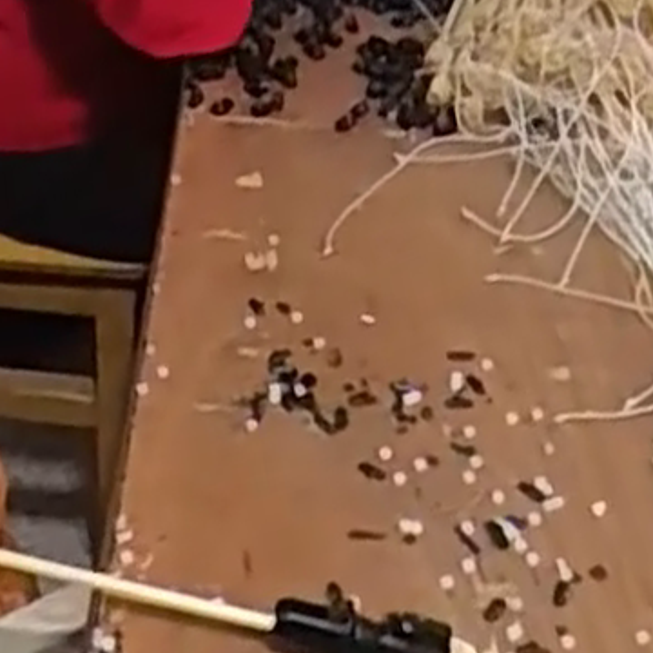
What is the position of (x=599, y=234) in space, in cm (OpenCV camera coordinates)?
(15.1, -5.1, 76.6)

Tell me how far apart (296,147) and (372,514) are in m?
0.297

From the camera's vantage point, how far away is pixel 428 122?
0.842 metres

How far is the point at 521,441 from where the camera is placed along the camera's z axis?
641 millimetres

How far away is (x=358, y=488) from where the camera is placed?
0.604 m

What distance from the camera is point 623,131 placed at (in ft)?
2.582

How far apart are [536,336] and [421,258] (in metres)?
0.078

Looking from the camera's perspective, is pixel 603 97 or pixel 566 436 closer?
pixel 566 436

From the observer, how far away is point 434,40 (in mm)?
913

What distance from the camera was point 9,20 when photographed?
35.53 inches

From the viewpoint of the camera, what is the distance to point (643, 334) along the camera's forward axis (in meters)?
0.709

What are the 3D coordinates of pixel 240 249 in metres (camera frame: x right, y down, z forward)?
(-0.047, -0.042, 0.735)

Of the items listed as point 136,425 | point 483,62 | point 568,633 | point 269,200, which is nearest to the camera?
point 568,633

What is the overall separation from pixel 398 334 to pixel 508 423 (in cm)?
7.5

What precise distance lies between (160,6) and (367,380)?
28.2 cm

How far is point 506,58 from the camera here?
86.0cm

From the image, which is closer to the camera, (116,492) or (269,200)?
(116,492)

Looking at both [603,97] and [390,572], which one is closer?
[390,572]

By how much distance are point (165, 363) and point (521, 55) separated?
0.339m

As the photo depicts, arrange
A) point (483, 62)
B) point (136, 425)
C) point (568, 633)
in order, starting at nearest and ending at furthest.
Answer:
1. point (568, 633)
2. point (136, 425)
3. point (483, 62)

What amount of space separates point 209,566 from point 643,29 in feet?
1.458

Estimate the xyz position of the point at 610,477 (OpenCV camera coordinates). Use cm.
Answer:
(12.7, 6.7, 62.7)

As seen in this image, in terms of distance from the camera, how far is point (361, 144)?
0.831m
